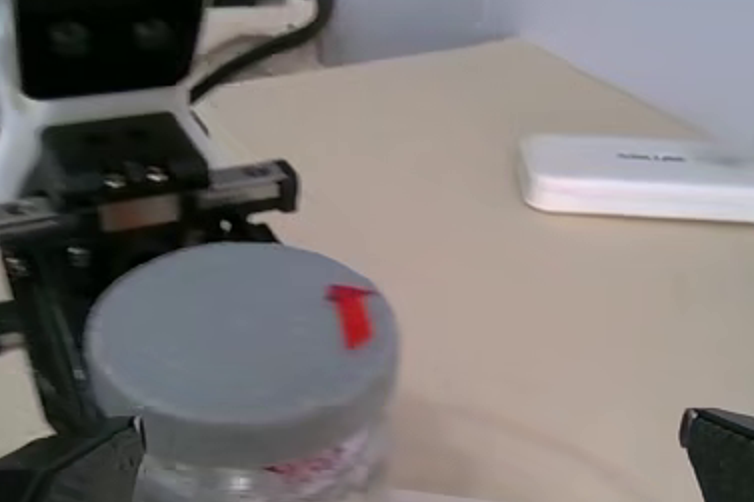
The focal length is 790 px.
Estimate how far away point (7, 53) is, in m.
0.17
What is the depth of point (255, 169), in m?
0.21
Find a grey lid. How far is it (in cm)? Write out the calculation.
Pixel: (219, 343)
Endpoints: (87, 355), (397, 355)
Span in pixels = 397 − 87 = 310 px
Actual span ≈ 4.9 cm
Distance from the camera = focal length × actual span / span in pixels = 790 × 4.9 / 310 = 12.5 cm
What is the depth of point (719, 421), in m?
0.10
